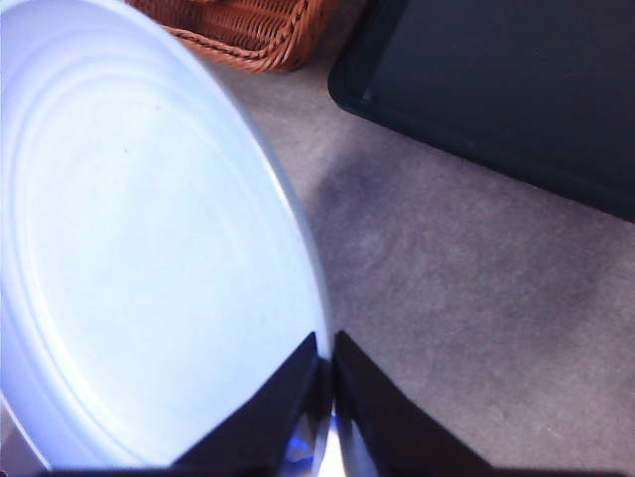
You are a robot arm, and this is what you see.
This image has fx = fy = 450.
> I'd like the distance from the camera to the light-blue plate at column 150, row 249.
approximately 0.158 meters
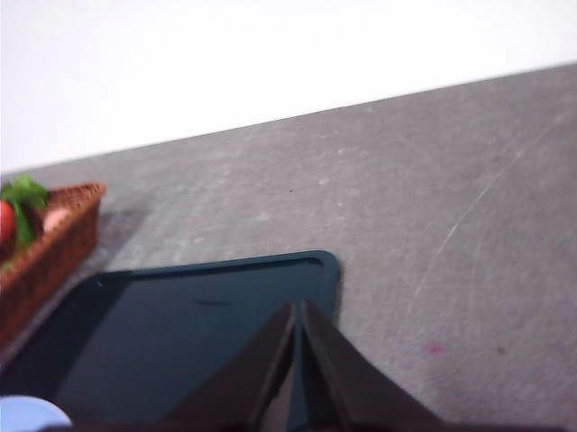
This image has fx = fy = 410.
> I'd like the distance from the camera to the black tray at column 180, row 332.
approximately 0.315 meters
